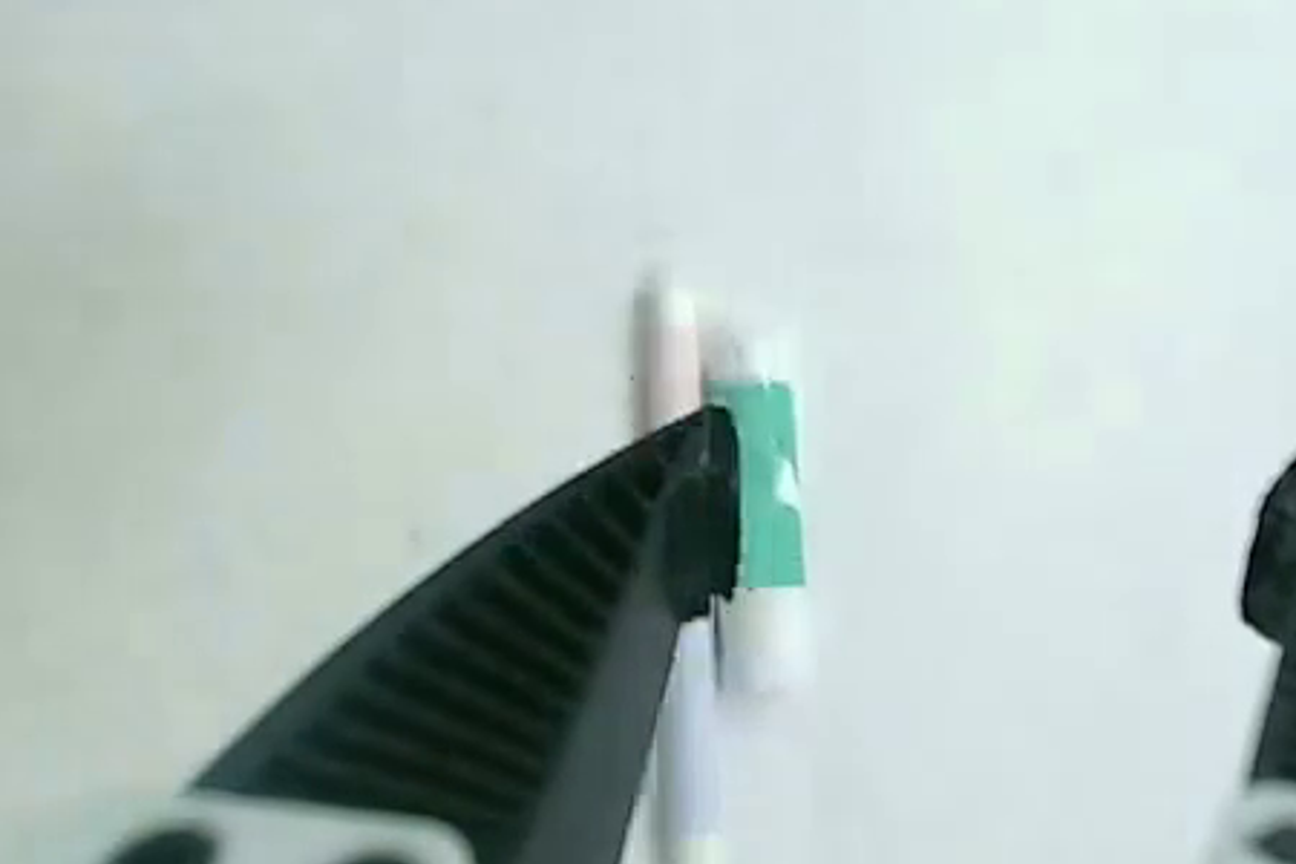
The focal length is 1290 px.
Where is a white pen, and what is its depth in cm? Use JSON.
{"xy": [692, 839], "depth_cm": 29.8}
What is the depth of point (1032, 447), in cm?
35.1
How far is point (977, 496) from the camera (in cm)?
34.3
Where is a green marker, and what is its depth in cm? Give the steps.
Location: (750, 378)
Edge pixels: (746, 339), (770, 692)
Size in the image = √((770 - 746)² + (692 - 339)²) = 354 px
Physical size ≈ 8.7 cm
Distance from the camera = focal length · physical size / size in the image = 1290 · 8.7 / 354 = 31.7 cm
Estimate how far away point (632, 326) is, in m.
0.33
